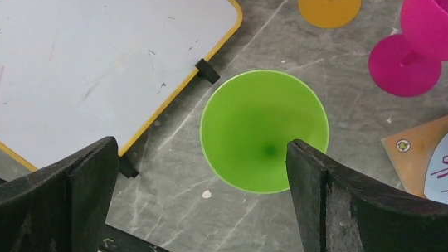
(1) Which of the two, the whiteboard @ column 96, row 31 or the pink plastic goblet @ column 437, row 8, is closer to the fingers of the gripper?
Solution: It's the pink plastic goblet that's closer.
